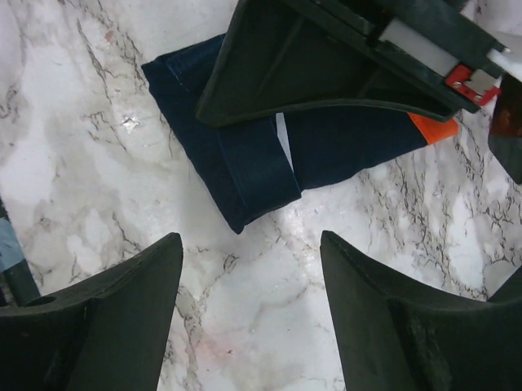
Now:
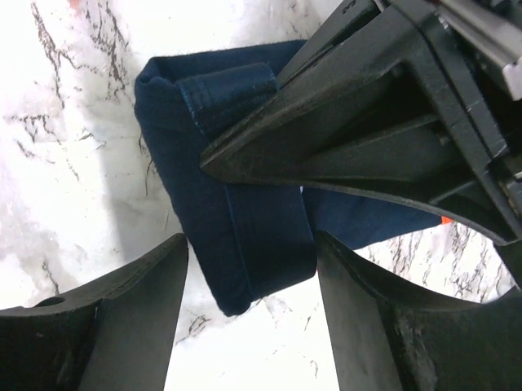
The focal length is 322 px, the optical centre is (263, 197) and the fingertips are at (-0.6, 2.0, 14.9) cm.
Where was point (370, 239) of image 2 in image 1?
[359, 165]
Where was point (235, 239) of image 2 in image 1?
[229, 171]
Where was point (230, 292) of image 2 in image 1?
[235, 214]
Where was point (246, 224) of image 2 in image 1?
[234, 155]
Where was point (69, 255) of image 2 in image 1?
[128, 207]
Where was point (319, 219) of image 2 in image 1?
[305, 153]
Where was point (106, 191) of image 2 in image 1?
[144, 157]
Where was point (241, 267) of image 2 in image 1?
[236, 191]
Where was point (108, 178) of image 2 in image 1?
[145, 147]
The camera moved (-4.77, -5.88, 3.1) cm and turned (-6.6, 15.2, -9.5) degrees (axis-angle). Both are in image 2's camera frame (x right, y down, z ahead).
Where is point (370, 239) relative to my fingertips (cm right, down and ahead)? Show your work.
In image 1: (359, 165)
Lens distortion: small
Corrected for the turn = (359, 165) rotated by (6.6, -15.2, 9.5) degrees = (279, 138)
Parallax in y = 138 - 239 = -101 px
Pixels from centre = 138 - 197 = -59 px
Depth = (focal length × move down - pixels from centre × move ahead) / parallax = (322 × (-5.88) - (-59) × 3.1) / (-101) = (-1893.36 - (-182.9)) / (-101) = -1710.46 / (-101) = 16.9 cm
Right of the camera = (x - centre x) × depth / focal length = (370 - 263) × 16.9 / 322 = 5.6 cm
Down from the camera = (y - centre y) × depth / focal length = (239 - 197) × 16.9 / 322 = 2.2 cm
From the fingertips = (right, down, depth) - fingertips = (5.6, 2.2, 16.9) - (-0.6, 2.0, 14.9) = (6.2, 0.2, 2.0) cm
Would closing now pinch that exact spot? no
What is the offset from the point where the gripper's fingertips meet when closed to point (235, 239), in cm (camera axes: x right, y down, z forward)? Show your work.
In image 1: (229, 171)
Lens distortion: small
Corrected for the turn = (229, 171) rotated by (6.6, -15.2, 9.5) degrees = (145, 117)
Parallax in y = 117 - 239 = -122 px
Pixels from centre = 117 - 197 = -80 px
Depth = (focal length × move down - pixels from centre × move ahead) / parallax = (322 × (-5.88) - (-80) × 3.1) / (-122) = (-1893.36 - (-248)) / (-122) = -1645.36 / (-122) = 13.5 cm
Right of the camera = (x - centre x) × depth / focal length = (235 - 263) × 13.5 / 322 = -1.2 cm
Down from the camera = (y - centre y) × depth / focal length = (239 - 197) × 13.5 / 322 = 1.8 cm
From the fingertips = (right, down, depth) - fingertips = (-1.2, 1.8, 13.5) - (-0.6, 2.0, 14.9) = (-0.6, -0.2, -1.4) cm
Would closing now pinch that exact spot? maybe
